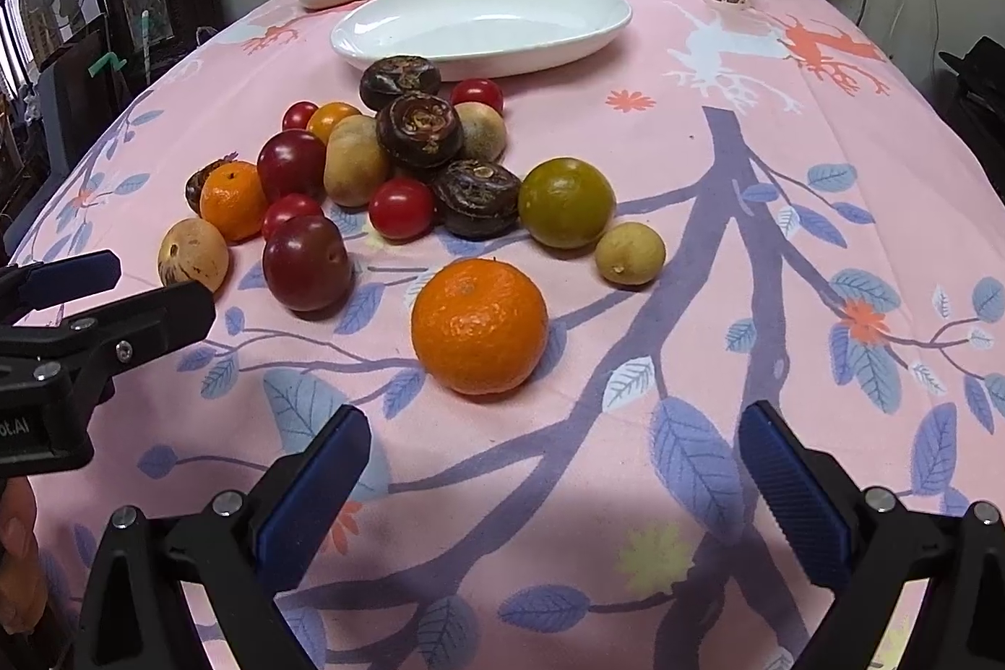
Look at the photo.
> Would you say the white plate at pixel 480,25 or the orange at pixel 480,319 is farther from the camera? Use a full sentence.
When the white plate at pixel 480,25 and the orange at pixel 480,319 are compared by camera distance, the farther is the white plate.
> narrower than 5.9 cm, the orange at pixel 480,319?
Yes
> At what distance from the camera does the red tomato at pixel 403,201 appear in cm? Use a full sentence.
The camera is separated from the red tomato at pixel 403,201 by 18.6 cm.
